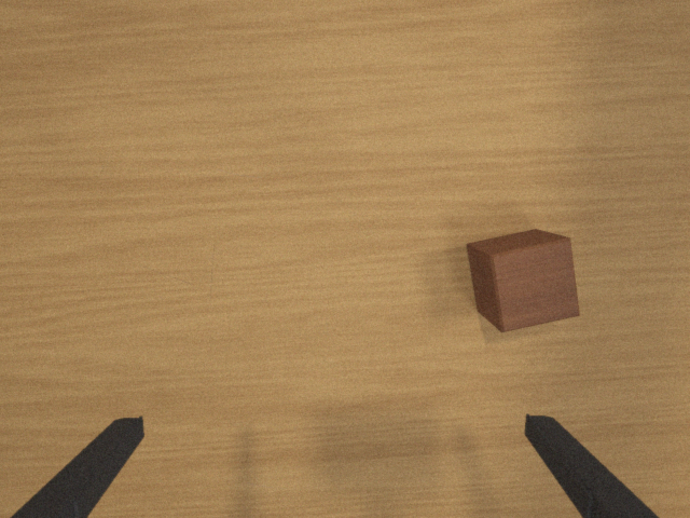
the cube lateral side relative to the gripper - Right.
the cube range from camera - 198 millimeters.
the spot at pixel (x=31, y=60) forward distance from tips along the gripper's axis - 116 millimeters.
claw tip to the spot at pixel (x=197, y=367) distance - 139 millimeters.
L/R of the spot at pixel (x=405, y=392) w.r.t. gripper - Right.
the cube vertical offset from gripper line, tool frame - Up: 16 millimeters.
